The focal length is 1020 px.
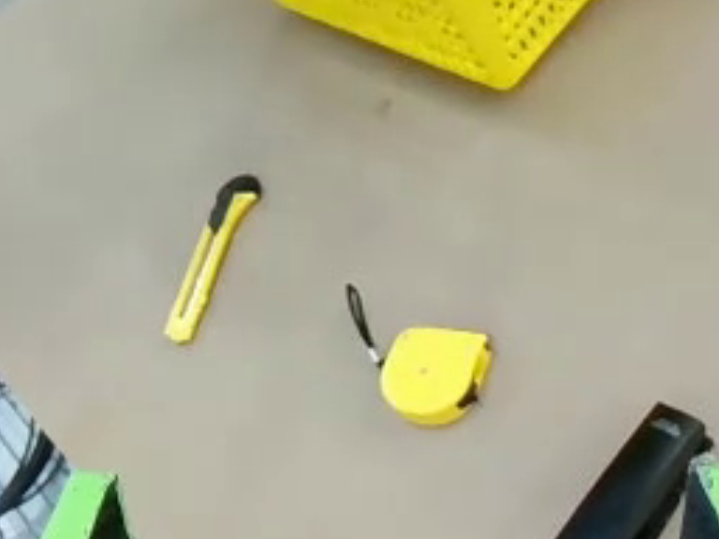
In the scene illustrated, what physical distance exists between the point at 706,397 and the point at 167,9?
2.209 ft

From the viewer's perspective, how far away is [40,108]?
38.66 inches

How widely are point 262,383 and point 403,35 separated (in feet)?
0.91

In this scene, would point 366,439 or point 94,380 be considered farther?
point 94,380

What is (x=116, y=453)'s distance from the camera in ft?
2.29

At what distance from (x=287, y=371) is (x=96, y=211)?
0.908 ft

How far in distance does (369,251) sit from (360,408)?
120 mm

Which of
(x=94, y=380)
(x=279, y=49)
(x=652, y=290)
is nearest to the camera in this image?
(x=652, y=290)

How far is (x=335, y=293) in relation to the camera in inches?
27.42

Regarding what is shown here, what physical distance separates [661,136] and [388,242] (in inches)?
7.84

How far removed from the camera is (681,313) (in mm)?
580

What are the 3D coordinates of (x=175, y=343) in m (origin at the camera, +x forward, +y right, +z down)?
(0.733, -0.134, 0.055)

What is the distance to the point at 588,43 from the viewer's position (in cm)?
72.4

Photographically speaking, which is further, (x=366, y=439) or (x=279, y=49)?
(x=279, y=49)

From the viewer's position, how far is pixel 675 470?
0.50m

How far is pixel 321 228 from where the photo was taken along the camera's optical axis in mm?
733

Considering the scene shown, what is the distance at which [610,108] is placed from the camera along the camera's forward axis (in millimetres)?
681

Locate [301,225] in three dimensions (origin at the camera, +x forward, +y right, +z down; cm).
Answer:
(74.3, -4.2, -3.1)

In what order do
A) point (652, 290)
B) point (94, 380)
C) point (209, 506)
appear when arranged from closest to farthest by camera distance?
1. point (652, 290)
2. point (209, 506)
3. point (94, 380)

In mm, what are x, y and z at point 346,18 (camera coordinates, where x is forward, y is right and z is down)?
(792, -11, -199)

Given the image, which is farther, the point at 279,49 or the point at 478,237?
the point at 279,49

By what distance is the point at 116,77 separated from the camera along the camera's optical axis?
37.55 inches

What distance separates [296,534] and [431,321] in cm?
16.0
